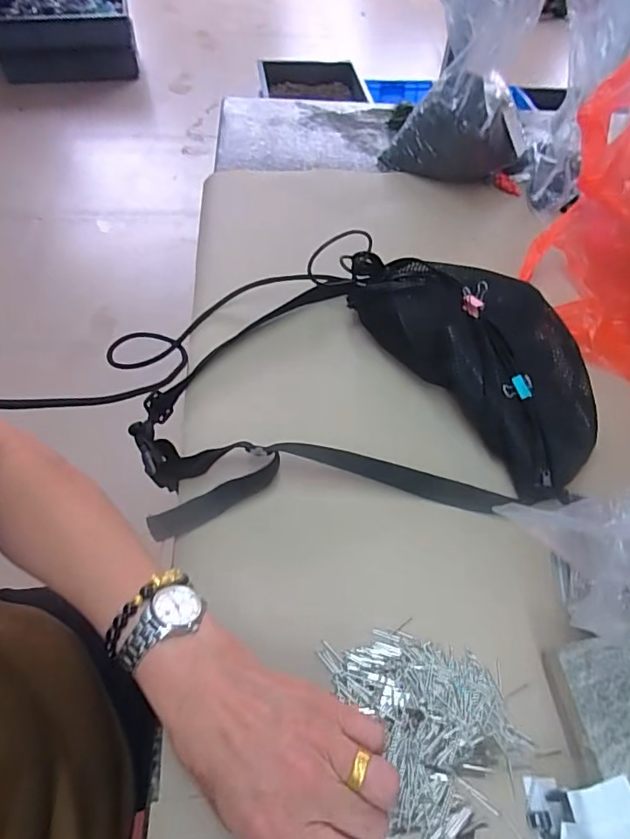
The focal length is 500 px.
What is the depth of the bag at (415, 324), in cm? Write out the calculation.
Edge pixels: (129, 428), (593, 390)
True span ~ 42.0 cm
Apparent span = sqrt((593 - 129)**2 + (428 - 390)**2) = 466 px
Distance from the camera = focal length * true span / apparent span = 500 * 42.0 / 466 = 45.1 cm
